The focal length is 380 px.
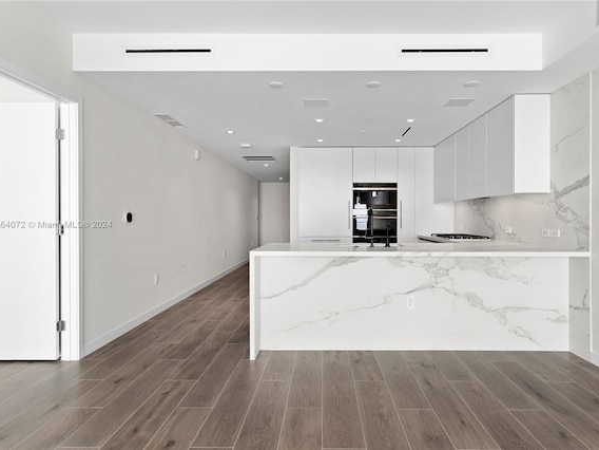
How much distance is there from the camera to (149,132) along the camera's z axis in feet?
14.6

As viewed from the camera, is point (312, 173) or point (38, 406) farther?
point (312, 173)

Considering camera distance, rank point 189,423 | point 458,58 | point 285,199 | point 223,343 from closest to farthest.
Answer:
point 189,423, point 458,58, point 223,343, point 285,199

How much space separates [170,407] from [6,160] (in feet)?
7.79

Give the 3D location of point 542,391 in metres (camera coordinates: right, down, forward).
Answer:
(1.62, 1.11, 2.46)

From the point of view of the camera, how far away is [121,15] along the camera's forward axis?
275 centimetres

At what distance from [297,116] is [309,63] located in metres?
1.32

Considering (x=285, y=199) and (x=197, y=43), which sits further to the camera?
(x=285, y=199)

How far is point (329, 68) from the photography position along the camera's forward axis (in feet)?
9.67

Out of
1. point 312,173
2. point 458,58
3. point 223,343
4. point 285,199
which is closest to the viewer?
point 458,58

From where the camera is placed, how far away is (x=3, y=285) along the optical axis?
10.3ft

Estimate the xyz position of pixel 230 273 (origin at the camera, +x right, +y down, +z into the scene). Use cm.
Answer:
(-146, 102, 809)

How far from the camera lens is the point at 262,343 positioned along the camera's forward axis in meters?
3.37

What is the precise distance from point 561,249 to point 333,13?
2.76 metres

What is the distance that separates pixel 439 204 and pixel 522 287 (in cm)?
285

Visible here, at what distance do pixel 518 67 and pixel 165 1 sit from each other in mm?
2656

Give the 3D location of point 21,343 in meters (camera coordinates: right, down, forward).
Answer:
(-2.24, 0.96, 3.14)

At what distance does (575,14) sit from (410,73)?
113 cm

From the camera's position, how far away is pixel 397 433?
6.56 feet

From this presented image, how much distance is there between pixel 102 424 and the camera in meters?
2.16

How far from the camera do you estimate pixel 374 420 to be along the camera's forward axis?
2.13 metres

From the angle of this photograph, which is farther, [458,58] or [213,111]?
[213,111]

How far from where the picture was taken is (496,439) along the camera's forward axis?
1912 mm
